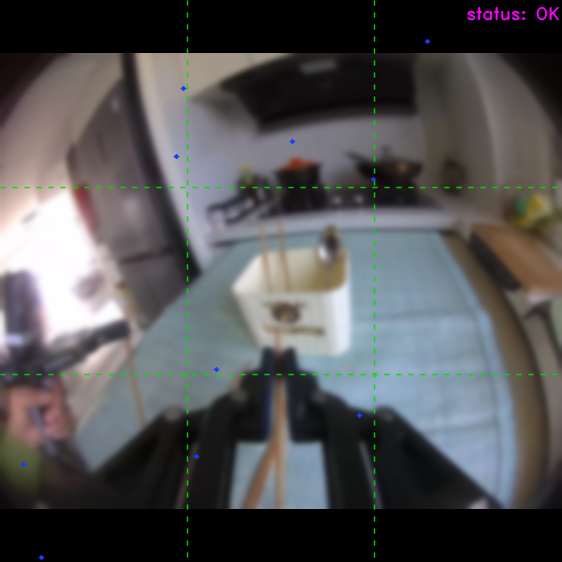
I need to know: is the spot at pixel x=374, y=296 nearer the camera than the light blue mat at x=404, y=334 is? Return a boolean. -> False
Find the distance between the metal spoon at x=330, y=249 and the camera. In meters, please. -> The metal spoon at x=330, y=249 sits about 0.327 metres away.
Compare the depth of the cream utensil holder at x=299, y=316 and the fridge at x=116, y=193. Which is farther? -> The more distant is the fridge.
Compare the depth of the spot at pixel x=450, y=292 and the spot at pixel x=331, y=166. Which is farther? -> Looks like the spot at pixel x=331, y=166.
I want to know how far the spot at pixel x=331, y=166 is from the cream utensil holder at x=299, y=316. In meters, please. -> ~1.118 metres
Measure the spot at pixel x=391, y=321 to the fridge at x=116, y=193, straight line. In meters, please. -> Around 1.389 metres, point to point.
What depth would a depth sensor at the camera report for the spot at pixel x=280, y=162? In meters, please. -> Maybe 1.122 metres.
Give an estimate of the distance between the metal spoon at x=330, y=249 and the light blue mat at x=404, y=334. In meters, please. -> About 0.186 metres, straight-line.
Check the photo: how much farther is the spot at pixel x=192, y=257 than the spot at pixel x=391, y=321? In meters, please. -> Around 0.600 metres deeper.
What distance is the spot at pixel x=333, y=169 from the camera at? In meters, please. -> The spot at pixel x=333, y=169 sits about 1.055 metres away.
